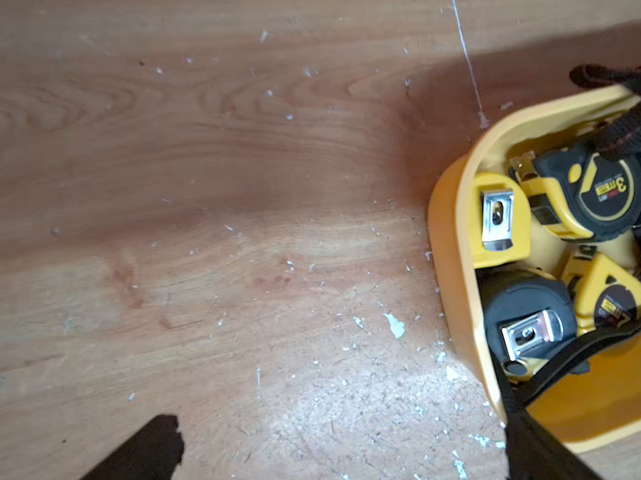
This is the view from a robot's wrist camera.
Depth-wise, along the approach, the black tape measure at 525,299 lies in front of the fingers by eight centimetres.
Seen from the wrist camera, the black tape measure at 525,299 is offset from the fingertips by ten centimetres right.
